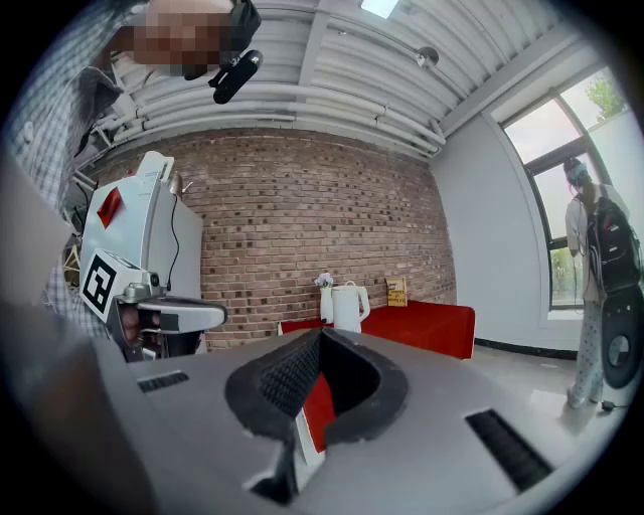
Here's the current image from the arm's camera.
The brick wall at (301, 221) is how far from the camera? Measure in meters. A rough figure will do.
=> 1.16 meters
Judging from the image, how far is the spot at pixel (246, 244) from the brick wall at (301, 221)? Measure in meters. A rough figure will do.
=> 0.45 meters
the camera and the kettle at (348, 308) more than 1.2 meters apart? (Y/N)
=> N
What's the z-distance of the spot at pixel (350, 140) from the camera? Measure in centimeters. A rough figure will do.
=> 144 centimeters
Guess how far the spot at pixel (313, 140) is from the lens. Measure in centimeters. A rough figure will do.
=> 131 centimeters
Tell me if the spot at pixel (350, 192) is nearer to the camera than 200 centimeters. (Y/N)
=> Y
